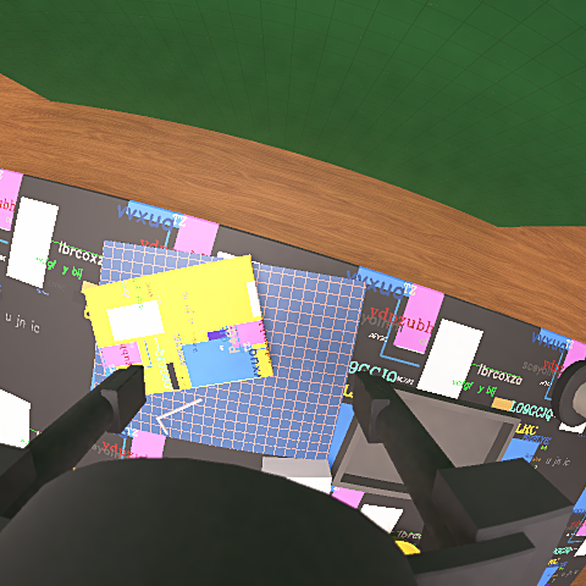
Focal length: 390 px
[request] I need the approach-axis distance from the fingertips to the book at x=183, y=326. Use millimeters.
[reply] Estimated 221 mm.
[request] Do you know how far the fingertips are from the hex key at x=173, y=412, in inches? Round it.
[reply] Close to 11 in.
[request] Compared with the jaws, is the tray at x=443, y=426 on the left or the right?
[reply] Right, judging by the image.
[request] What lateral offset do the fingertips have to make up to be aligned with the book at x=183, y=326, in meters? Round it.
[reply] Approximately 0.08 m left.
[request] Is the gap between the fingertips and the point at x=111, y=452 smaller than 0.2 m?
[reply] no
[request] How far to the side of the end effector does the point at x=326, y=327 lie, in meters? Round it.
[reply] 0.06 m right, more or less.
